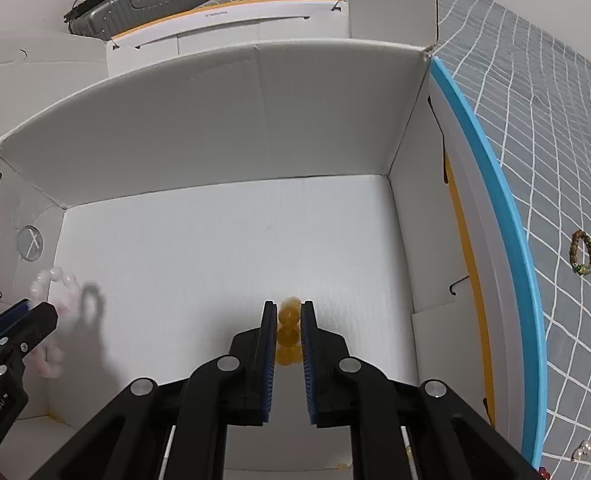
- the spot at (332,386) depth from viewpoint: 7 centimeters.
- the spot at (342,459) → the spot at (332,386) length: 13 centimeters.
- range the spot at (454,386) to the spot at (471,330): 4 centimeters.
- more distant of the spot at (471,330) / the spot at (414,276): The spot at (414,276).
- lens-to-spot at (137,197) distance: 22 centimeters.
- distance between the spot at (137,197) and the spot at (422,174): 23 centimeters.
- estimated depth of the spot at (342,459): 14 centimeters.
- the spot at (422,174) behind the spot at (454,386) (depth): 4 centimeters.
